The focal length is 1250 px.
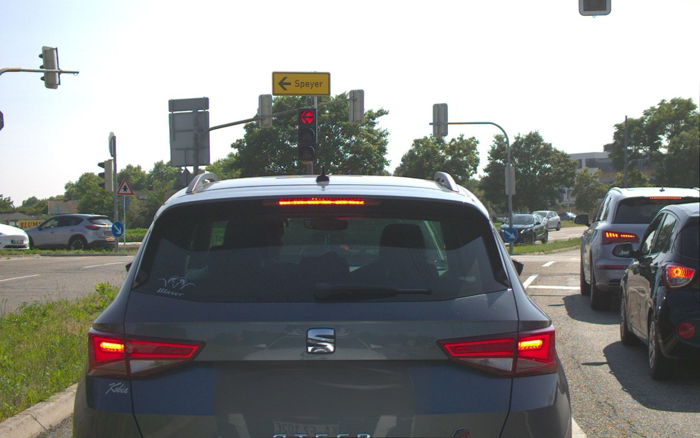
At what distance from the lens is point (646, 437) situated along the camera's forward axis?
312 inches

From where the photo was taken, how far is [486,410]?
403 centimetres

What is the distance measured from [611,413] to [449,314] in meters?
5.20

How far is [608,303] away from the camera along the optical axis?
16494 millimetres

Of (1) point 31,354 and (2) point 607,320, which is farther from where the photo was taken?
(2) point 607,320

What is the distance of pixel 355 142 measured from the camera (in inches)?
2679

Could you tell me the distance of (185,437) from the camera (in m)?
3.93

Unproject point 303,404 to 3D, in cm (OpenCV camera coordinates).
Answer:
(-14, 60, 396)

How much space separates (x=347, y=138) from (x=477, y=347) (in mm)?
64190

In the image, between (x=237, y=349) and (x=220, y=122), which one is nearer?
(x=237, y=349)

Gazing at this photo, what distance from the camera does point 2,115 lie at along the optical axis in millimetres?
36839

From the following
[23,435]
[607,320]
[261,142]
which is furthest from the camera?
[261,142]

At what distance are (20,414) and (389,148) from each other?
60905 mm

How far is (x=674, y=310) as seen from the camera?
401 inches

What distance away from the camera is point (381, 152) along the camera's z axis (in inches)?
2669

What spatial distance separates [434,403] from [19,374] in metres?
5.97

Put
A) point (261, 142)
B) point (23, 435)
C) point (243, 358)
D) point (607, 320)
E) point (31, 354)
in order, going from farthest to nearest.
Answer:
1. point (261, 142)
2. point (607, 320)
3. point (31, 354)
4. point (23, 435)
5. point (243, 358)

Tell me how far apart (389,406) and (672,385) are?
675 cm

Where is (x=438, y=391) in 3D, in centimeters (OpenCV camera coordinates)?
(29, 57, 404)

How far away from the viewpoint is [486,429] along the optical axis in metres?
4.03

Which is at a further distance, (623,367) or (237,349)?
(623,367)

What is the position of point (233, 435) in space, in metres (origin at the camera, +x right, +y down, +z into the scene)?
(-0.36, 0.70, 3.96)

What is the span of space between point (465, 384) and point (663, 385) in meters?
6.69
